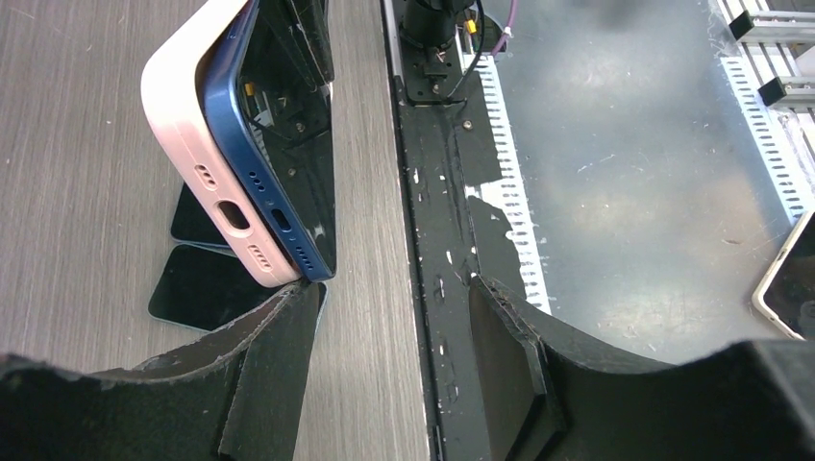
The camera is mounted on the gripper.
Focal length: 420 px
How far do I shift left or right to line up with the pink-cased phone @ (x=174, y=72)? Left 0.049 metres.
